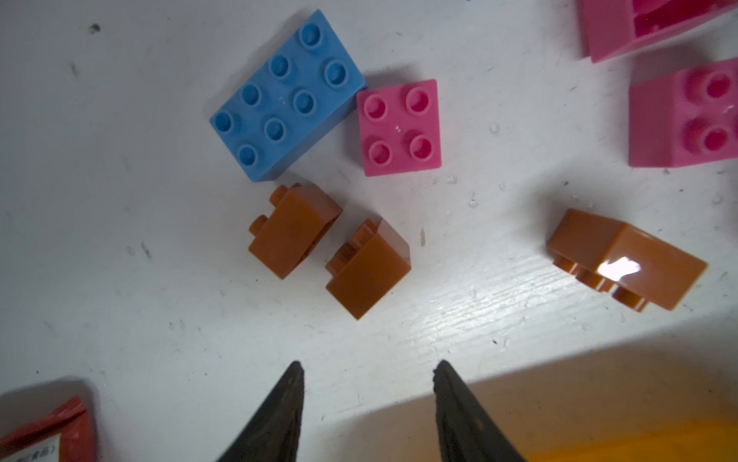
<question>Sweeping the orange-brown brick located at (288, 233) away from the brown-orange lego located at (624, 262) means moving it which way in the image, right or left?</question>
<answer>left</answer>
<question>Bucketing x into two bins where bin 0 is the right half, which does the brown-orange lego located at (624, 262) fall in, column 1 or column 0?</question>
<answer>column 0</answer>
